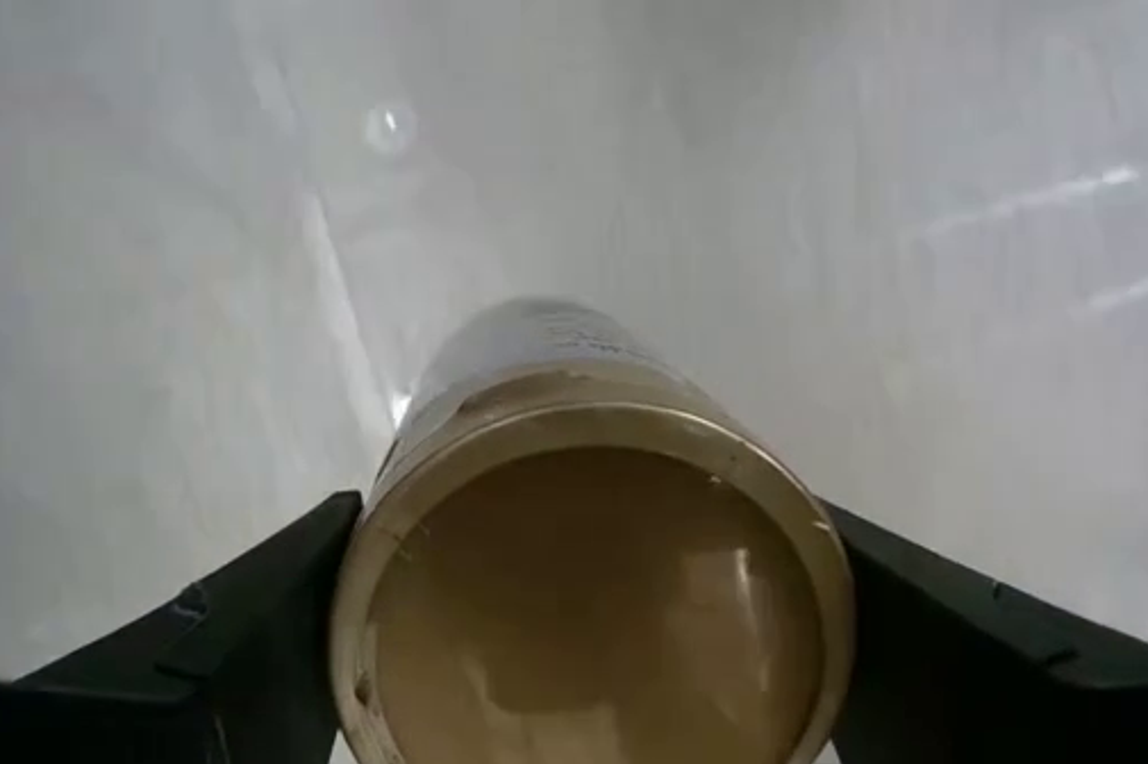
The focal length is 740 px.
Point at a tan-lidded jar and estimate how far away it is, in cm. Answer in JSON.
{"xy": [594, 635], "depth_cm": 8.5}
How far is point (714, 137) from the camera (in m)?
0.315
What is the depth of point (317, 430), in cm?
31.9
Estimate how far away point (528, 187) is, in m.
0.316
